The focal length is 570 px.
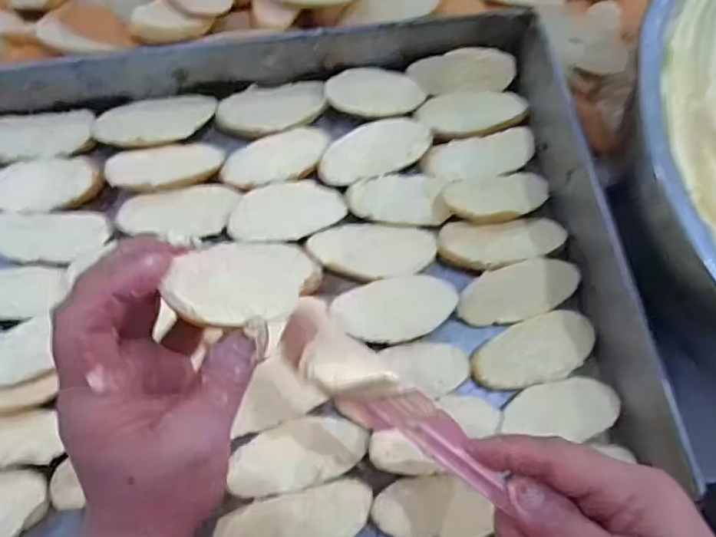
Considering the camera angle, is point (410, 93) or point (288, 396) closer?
point (288, 396)

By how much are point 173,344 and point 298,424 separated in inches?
5.07

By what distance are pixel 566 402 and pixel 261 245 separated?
0.780 feet

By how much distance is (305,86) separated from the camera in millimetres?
460

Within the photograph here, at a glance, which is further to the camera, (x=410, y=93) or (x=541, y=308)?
(x=410, y=93)

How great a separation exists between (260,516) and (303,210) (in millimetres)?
207

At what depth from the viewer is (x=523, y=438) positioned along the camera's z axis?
249 millimetres

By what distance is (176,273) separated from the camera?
0.220 m

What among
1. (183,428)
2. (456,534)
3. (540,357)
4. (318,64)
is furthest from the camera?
(318,64)

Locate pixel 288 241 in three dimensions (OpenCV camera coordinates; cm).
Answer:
(-5.0, -2.0, 41.2)

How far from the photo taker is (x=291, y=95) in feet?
1.499

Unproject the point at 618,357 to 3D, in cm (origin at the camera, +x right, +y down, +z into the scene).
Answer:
(17.5, 6.0, 38.4)

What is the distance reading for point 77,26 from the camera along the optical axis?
426mm

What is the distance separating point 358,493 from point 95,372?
0.688 feet

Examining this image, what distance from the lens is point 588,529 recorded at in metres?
0.229

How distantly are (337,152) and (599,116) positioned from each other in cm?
21.3

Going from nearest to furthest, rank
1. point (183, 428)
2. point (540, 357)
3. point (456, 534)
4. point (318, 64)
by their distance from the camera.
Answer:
point (183, 428) → point (456, 534) → point (540, 357) → point (318, 64)

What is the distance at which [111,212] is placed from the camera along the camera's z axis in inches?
16.66

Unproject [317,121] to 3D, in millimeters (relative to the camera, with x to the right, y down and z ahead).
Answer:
(-32, -117, 457)

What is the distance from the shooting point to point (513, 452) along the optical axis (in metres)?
0.247

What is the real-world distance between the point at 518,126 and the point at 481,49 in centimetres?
6.8

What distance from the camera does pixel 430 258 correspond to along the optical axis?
1.369 feet

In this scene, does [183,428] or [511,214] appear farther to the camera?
[511,214]
